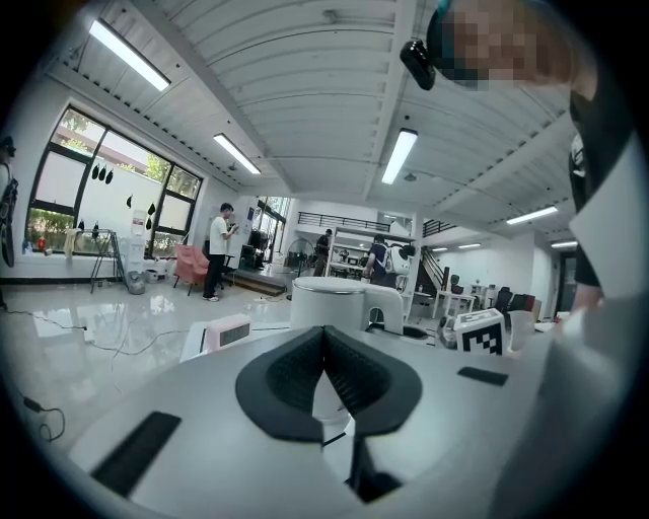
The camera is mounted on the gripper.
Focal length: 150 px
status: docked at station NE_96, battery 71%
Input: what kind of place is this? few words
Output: Indoor workshop or lab space
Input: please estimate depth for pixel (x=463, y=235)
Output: Roughly 3.60 m.
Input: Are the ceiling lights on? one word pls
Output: Yes
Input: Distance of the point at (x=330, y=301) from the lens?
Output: Roughly 0.22 m.
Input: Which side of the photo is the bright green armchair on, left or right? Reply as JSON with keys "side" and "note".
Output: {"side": "left", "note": "the armchair is pink, not bright green"}
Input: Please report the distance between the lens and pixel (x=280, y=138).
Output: Roughly 2.08 m.
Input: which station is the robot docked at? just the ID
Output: NE_96
